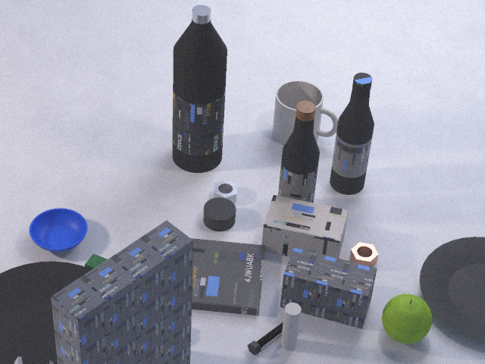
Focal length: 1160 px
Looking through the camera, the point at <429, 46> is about 2.31 m away.
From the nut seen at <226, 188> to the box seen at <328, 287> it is 0.32 m.
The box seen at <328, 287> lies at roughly 1.73 m from the camera.
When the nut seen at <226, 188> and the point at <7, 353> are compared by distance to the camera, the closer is the point at <7, 353>.
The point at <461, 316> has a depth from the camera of 1.79 m.
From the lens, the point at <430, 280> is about 1.84 m away.
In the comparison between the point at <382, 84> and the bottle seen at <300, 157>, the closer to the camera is the bottle seen at <300, 157>.
